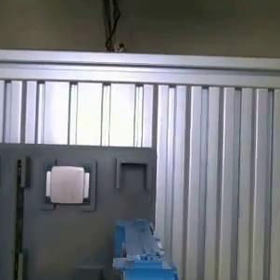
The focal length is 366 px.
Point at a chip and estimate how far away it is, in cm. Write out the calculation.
Pixel: (70, 185)
Opposite edges: (45, 185), (90, 185)
Span in the image = 90 − 45 = 45 px
Real span ≈ 5.0 cm
Distance = focal length × real span ÷ span in the image = 366 × 5.0 ÷ 45 = 40.7 cm
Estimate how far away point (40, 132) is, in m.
0.437
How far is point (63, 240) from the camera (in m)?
0.424
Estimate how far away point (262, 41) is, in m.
1.295
